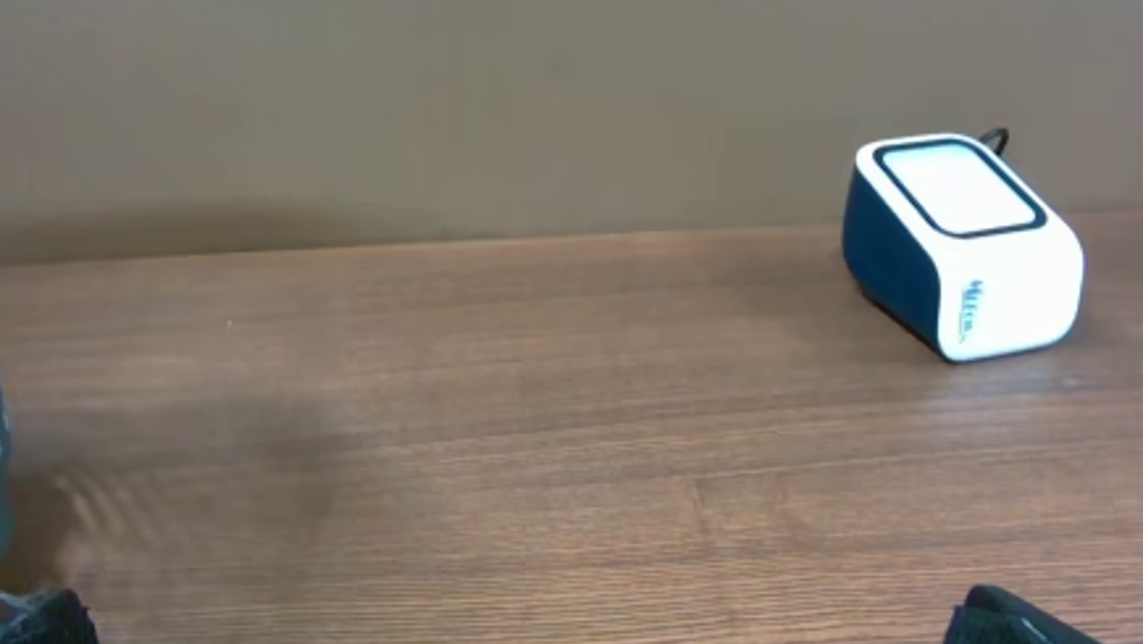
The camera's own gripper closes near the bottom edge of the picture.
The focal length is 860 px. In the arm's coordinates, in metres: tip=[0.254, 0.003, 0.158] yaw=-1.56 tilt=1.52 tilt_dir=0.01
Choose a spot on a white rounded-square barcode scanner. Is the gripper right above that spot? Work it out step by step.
White rounded-square barcode scanner: pixel (965, 261)
Spot straight below the gripper: below the image
Offset right in the image ≈ 0.220 m
Offset up in the image ≈ 0.332 m
Image right, in the arm's axes = (cos(yaw), sin(yaw)) = (cos(-1.56), sin(-1.56)) = (0.011, -1.000)
Image up, in the arm's axes = (-sin(yaw), cos(yaw)) = (1.000, 0.011)
Move = offset right · image right + offset up · image up = 0.220 · (0.011, -1.000) + 0.332 · (1.000, 0.011) = (0.334, -0.216) m
New position = tip + move = (0.254, 0.003) + (0.334, -0.216) = (0.588, -0.213) m
Length of the move = √(0.334² + (-0.216)²) = 0.398 m
Lined up (within 0.02 m)? 0.398 ≥ 0.02, so no
